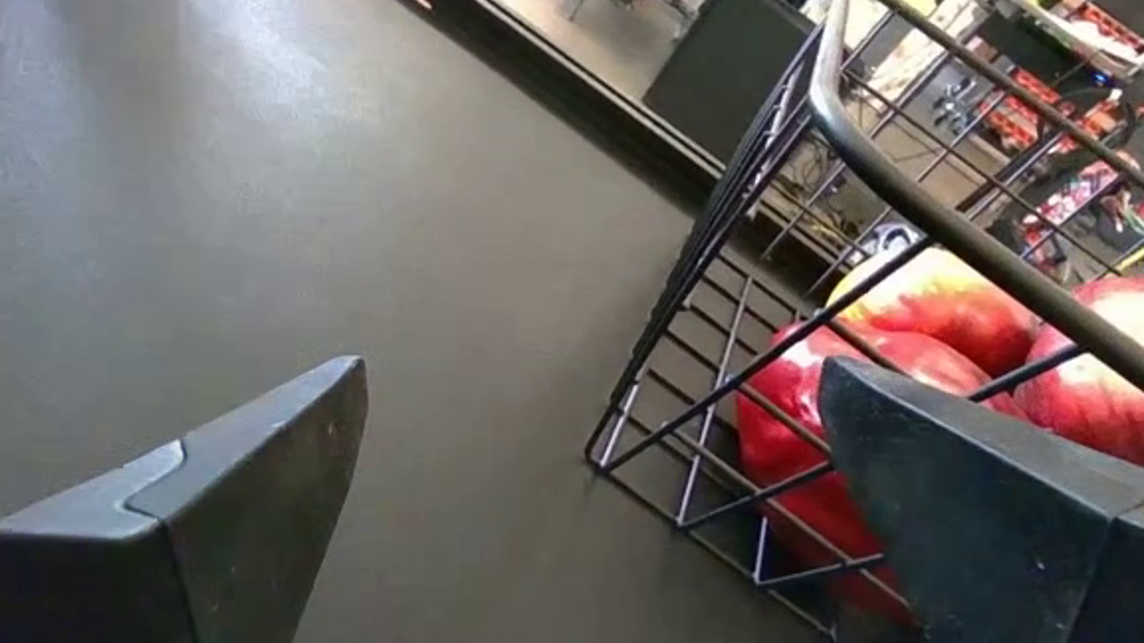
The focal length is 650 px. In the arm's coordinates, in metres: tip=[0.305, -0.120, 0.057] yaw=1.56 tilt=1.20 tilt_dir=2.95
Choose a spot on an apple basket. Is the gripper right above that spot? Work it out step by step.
Apple basket: at (932, 225)
Spot straight below the gripper: (461, 555)
Gap right in the image ≈ 0.029 m
Gap up in the image ≈ 0.007 m
Image right, in the arm's axes = (cos(yaw), sin(yaw)) = (cos(1.56), sin(1.56)) = (0.011, 1.000)
Image up, in the arm's axes = (-sin(yaw), cos(yaw)) = (-1.000, 0.011)
Move = gap right * image right + gap up * image up = 0.029 * (0.011, 1.000) + 0.007 * (-1.000, 0.011) = (-0.007, 0.029) m
Target = tip + move = (0.305, -0.120) + (-0.007, 0.029) = (0.298, -0.091) m
Distance to move = sqrt((-0.007)^2 + 0.029^2) = 0.030 m
Lined up (within 0.02 m)? 0.030 >= 0.02, so no
